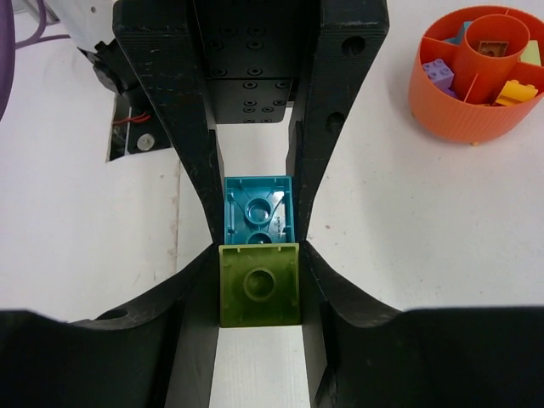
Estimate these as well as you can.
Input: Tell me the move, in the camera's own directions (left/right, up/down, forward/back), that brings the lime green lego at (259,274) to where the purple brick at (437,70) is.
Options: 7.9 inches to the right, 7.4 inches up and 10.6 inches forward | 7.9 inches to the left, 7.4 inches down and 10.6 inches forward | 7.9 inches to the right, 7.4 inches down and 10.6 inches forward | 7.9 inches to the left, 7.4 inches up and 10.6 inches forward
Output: 7.9 inches to the right, 7.4 inches up and 10.6 inches forward
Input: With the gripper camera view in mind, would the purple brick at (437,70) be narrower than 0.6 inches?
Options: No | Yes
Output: No
